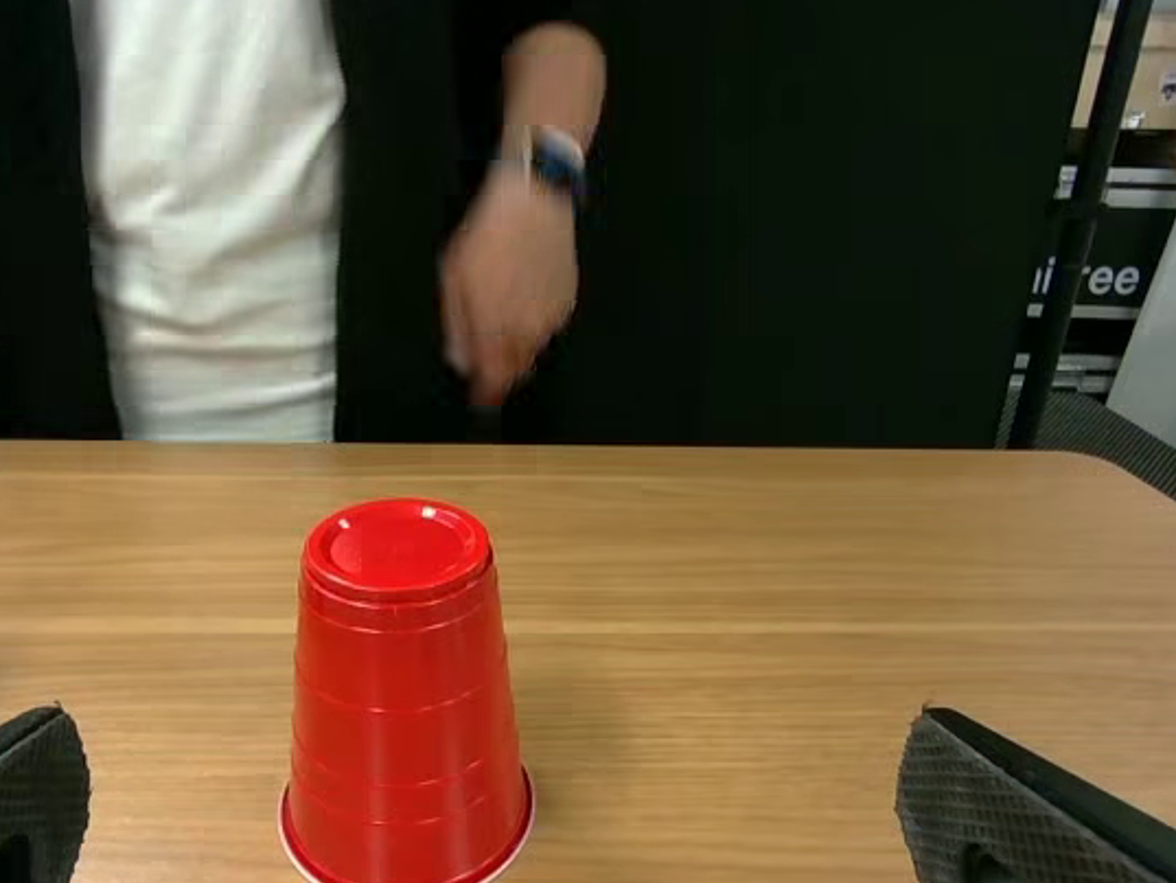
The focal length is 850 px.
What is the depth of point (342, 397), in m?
0.676
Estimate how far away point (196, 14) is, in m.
0.564
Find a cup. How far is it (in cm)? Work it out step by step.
Pixel: (406, 811)
Opposite edges: (294, 704), (513, 704)
Size in the image = 513 - 294 = 219 px
Physical size ≈ 7.5 cm
Depth = focal length * physical size / size in the image = 850 * 7.5 / 219 = 29.1 cm
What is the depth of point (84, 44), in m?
0.576
